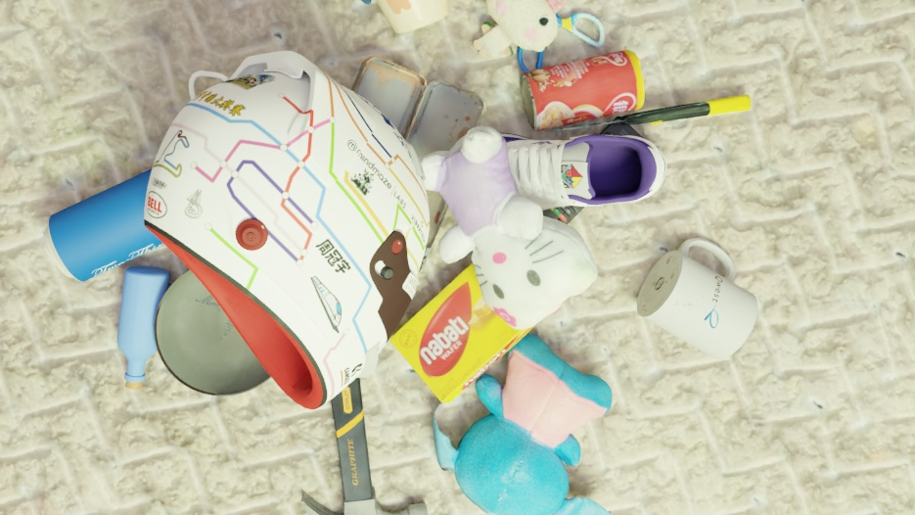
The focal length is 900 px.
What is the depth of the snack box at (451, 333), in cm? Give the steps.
Opposite edges: (392, 344), (475, 270)
Physical span ≈ 12.2 cm
Apparent span = √((475 - 392)² + (344 - 270)²) = 111 px
Distance = focal length · physical span / apparent span = 900 · 12.2 / 111 = 98.9 cm
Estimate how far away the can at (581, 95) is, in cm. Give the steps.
Opposite edges: (523, 102), (642, 78)
Physical span ≈ 13.2 cm
Apparent span = √((642 - 523)² + (102 - 78)²) = 121 px
Distance = focal length · physical span / apparent span = 900 · 13.2 / 121 = 98.2 cm
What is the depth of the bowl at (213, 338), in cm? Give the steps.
Opposite edges: (171, 282), (248, 390)
Physical span ≈ 14.4 cm
Apparent span = √((248 - 171)² + (390 - 282)²) = 133 px
Distance = focal length · physical span / apparent span = 900 · 14.4 / 133 = 97.4 cm
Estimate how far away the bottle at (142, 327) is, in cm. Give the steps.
Opposite edges: (149, 266), (133, 388)
Physical span ≈ 13.4 cm
Apparent span = √((149 - 133)² + (388 - 266)²) = 123 px
Distance = focal length · physical span / apparent span = 900 · 13.4 / 123 = 98.0 cm
